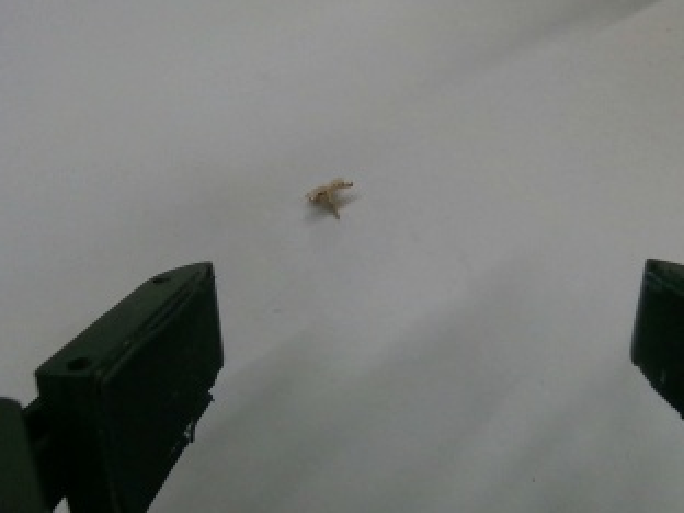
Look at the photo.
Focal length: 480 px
1. closer one? the surface at (676,463) / the surface at (518,279)
Return JSON.
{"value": "surface at (676,463)"}
2. Estimate, in the real 3D scene, the distance from the surface at (658,426) to the surface at (332,143). Give it in cm. Return JSON.
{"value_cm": 13}
3. Camera distance of the surface at (141,485), in cm? Return JSON.
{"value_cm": 7}
4. So how far away from us is the surface at (634,112) in this picture, in cm? Return JSON.
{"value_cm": 17}
5. Less than 30 centimetres from the camera: is that where the surface at (658,426) is? Return JSON.
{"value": true}
6. For the log: distance between the surface at (518,279) and the surface at (676,463), in cm? Return JSON.
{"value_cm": 6}
7. Between the surface at (614,472) and the surface at (332,143), which is further from where the shot was taken? Return JSON.
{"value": "surface at (332,143)"}
